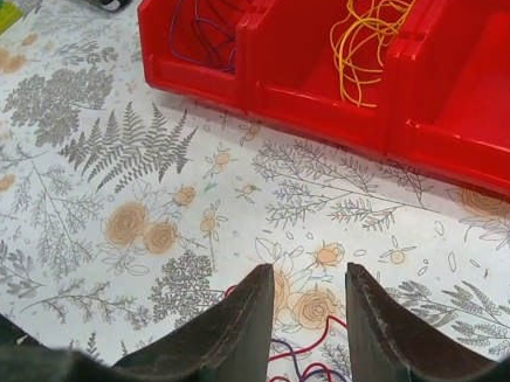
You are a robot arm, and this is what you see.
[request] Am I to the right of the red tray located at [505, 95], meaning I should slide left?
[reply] Nope.
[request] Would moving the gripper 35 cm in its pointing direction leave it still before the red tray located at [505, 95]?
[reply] Nope.
